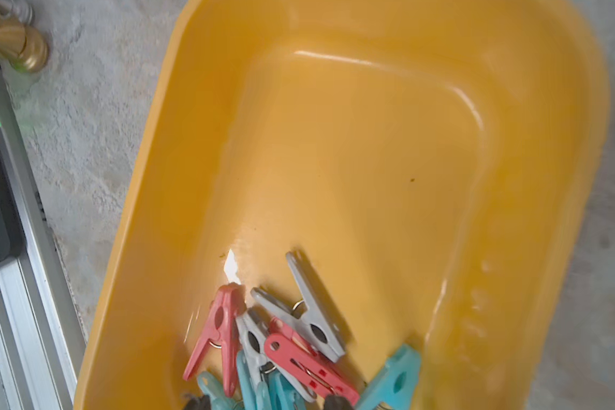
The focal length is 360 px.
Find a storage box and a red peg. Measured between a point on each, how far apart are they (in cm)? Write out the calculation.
Storage box: at (557, 132), depth ≈ 13.3 cm
Red peg: at (311, 368), depth ≈ 18.3 cm
Difference in the image plane ≈ 13.3 cm
Depth difference = 18.3 - 13.3 = 5.0 cm
Distance = √(difference in the image plane² + depth difference²) = √(13.3² + 5.0²) = 14.2 cm
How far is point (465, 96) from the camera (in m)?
0.19
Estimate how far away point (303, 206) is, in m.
0.20
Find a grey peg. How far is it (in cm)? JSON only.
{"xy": [311, 312], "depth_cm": 18.8}
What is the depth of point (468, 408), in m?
0.14
